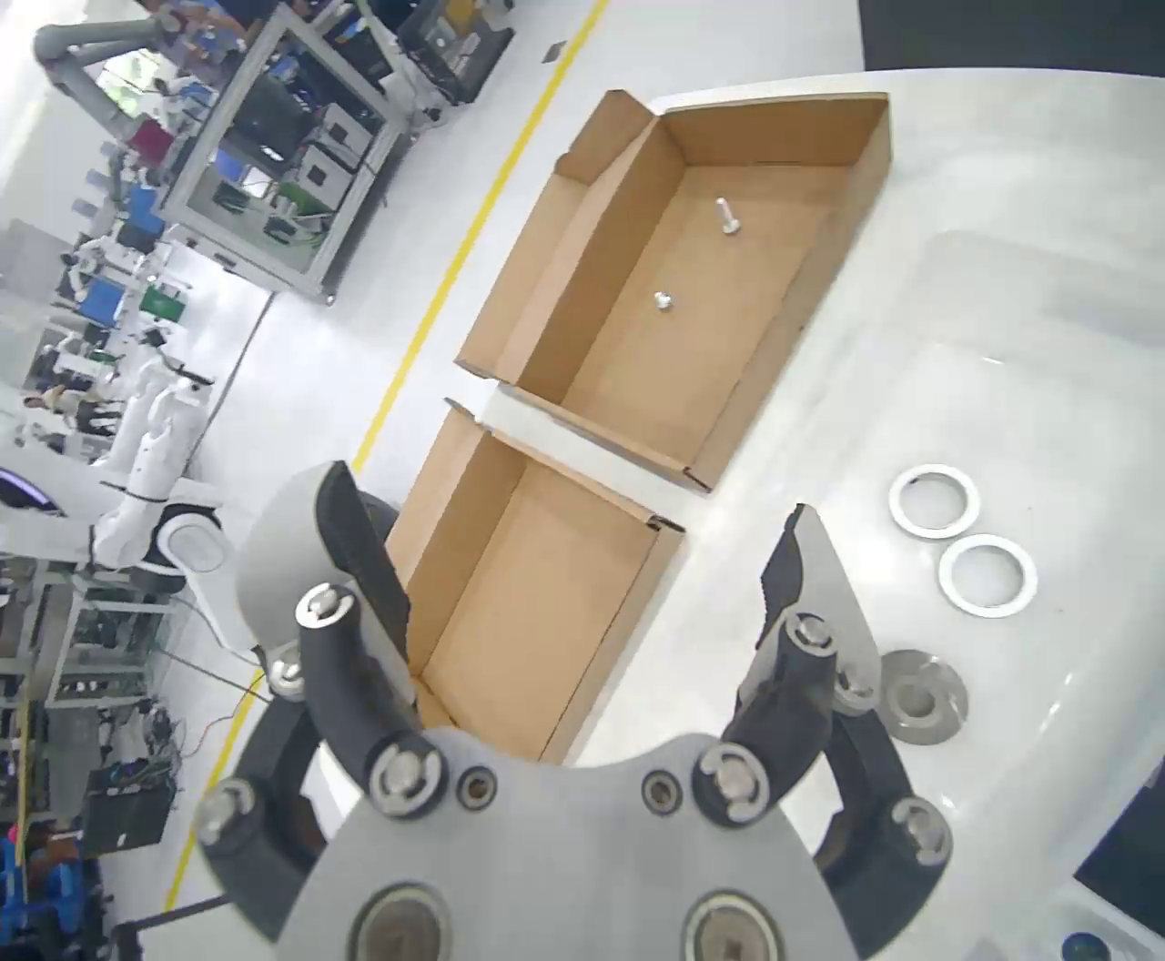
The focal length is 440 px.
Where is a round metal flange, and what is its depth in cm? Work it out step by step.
Pixel: (924, 705)
Endpoints: (918, 744), (929, 653)
Apparent span = sqrt((929 - 918)^2 + (744 - 653)^2) = 92 px
Actual span: about 5.4 cm
Distance from the camera = focal length * actual span / apparent span = 440 * 5.4 / 92 = 25.8 cm
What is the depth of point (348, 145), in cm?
242.9
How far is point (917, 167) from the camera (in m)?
0.329
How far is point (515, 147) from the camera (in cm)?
196.9
